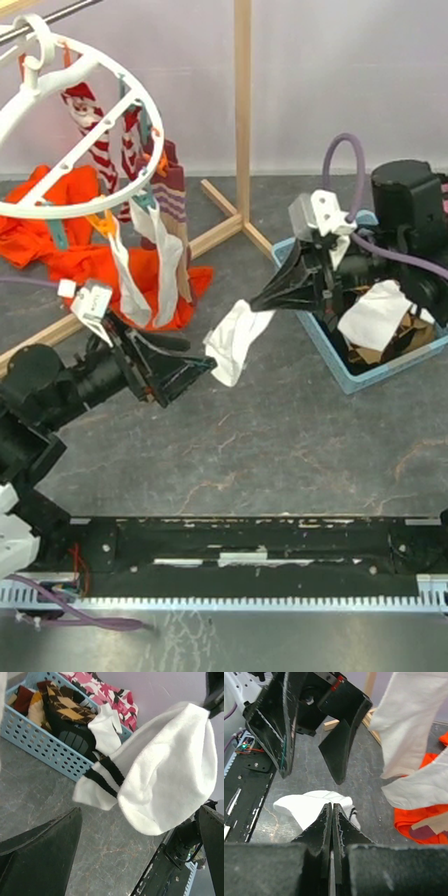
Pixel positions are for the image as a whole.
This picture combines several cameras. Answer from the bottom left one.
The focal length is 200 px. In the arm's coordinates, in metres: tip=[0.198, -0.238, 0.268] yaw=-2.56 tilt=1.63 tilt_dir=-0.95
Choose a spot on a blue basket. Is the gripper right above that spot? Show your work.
Blue basket: pixel (34, 742)
Going straight down, the gripper lands at: (33, 892)
Offset right in the picture: about -0.097 m
Offset up in the picture: about 0.241 m
Picture right, in the arm's axes = (cos(yaw), sin(yaw)) = (cos(-2.56), sin(-2.56)) = (-0.836, -0.549)
Picture up, in the arm's axes = (-sin(yaw), cos(yaw)) = (0.549, -0.836)
Move = offset right * picture right + offset up * picture up = -0.097 * (-0.836, -0.549) + 0.241 * (0.549, -0.836) = (0.213, -0.148) m
Goal = tip + move = (0.198, -0.238) + (0.213, -0.148) = (0.411, -0.386) m
Length of the move = sqrt(0.213^2 + (-0.148)^2) = 0.259 m
Lined up (within 0.02 m)? 0.259 >= 0.02, so no
